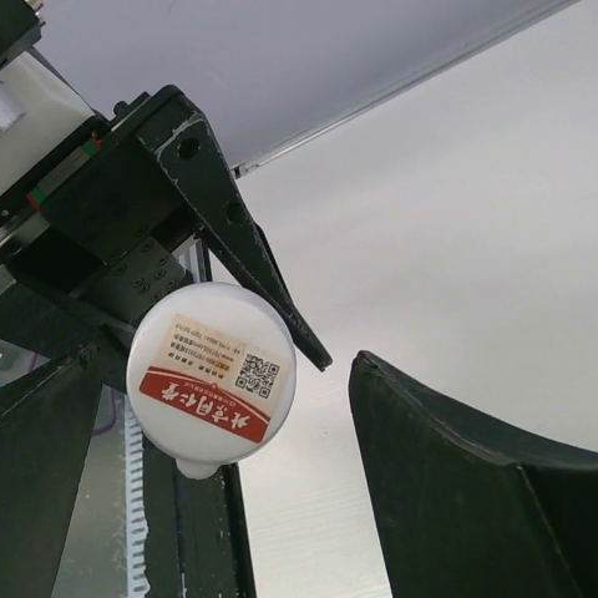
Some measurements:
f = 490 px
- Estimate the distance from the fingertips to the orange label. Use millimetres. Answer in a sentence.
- Distance from the claw tips to the orange label is estimated at 33 millimetres.
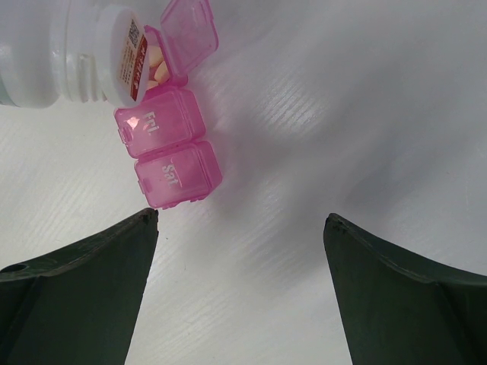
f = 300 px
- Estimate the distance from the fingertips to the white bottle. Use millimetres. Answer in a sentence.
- Distance from the claw tips to the white bottle is estimated at 96 millimetres.
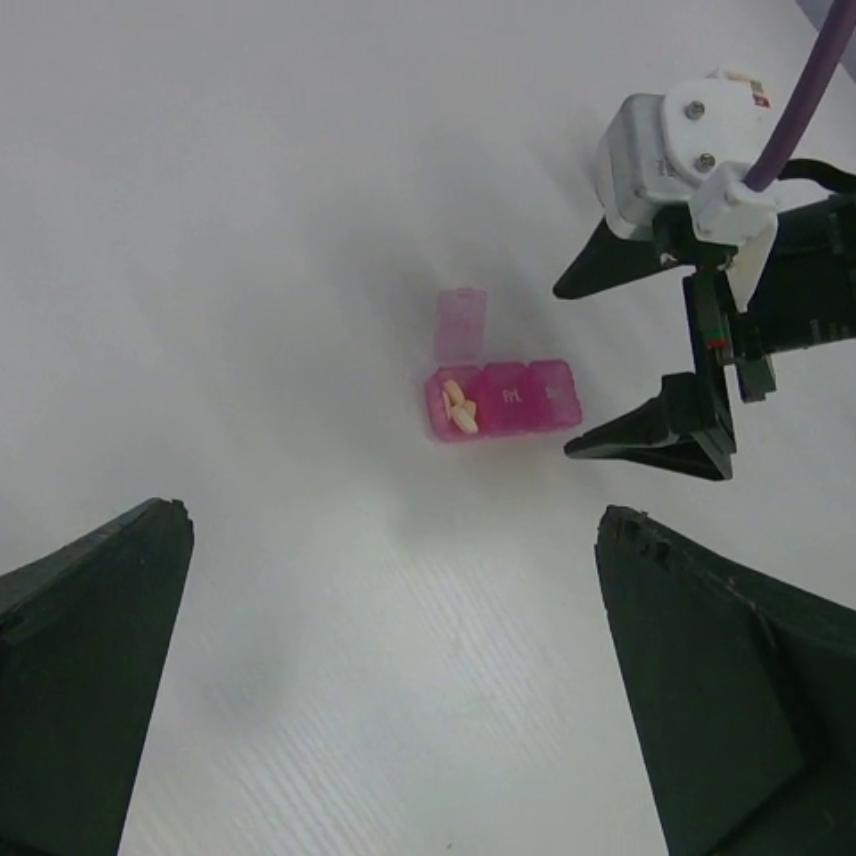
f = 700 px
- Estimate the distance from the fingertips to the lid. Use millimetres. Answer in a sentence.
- Distance from the claw tips to the lid is estimated at 231 millimetres.
